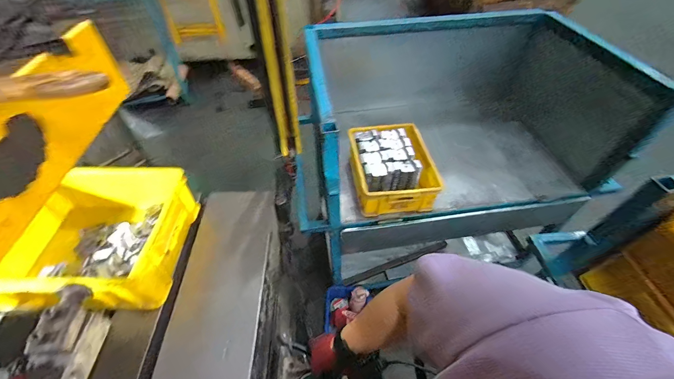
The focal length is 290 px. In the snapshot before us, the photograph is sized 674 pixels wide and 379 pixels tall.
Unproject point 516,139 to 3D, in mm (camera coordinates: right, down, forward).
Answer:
(699, -197, 1146)

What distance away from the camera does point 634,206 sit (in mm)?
667

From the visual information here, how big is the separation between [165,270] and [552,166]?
132.2 centimetres

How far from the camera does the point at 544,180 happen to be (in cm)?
112.6

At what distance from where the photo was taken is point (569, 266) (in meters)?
0.865

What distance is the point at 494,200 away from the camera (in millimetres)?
1083

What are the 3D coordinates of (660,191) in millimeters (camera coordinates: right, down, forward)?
(657, 4, 598)

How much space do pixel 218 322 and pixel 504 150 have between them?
115.4 centimetres

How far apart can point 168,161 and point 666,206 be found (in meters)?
2.409

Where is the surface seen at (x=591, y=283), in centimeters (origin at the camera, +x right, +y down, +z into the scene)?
(71.7, 26.5, 82.7)

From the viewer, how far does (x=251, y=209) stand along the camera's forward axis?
69.6 cm

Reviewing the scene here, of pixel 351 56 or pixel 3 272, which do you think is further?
pixel 351 56

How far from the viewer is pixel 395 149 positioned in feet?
3.459

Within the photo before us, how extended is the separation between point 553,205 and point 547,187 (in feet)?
0.244

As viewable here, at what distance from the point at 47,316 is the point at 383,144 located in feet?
3.099

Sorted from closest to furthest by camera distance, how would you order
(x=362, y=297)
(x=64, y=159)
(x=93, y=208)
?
(x=64, y=159) < (x=93, y=208) < (x=362, y=297)

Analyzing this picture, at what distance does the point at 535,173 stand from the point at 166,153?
2.185 meters

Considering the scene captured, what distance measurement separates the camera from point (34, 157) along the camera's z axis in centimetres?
26.3

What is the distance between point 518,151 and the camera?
3.742 feet

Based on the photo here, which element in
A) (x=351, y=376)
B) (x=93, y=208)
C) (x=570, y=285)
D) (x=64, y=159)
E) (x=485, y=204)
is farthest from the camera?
(x=485, y=204)

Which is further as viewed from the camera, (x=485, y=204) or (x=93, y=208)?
(x=485, y=204)

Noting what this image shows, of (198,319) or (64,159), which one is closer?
(64,159)

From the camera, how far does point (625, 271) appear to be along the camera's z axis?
750 mm
